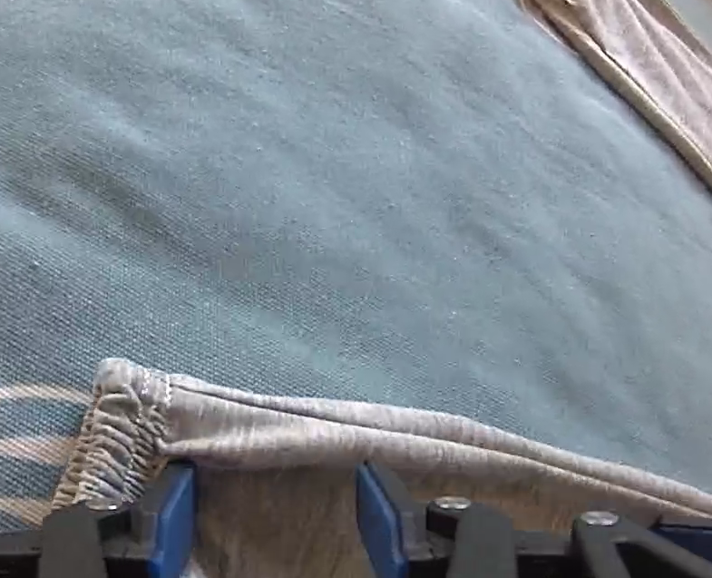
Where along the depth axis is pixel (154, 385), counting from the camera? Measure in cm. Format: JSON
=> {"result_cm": 15.4}
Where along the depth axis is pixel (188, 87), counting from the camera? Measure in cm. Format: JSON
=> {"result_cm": 22.1}
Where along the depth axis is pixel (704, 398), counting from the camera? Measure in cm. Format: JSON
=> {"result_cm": 27.0}
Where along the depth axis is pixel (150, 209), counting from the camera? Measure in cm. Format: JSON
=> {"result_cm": 19.2}
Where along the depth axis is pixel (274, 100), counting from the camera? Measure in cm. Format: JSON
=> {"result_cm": 23.7}
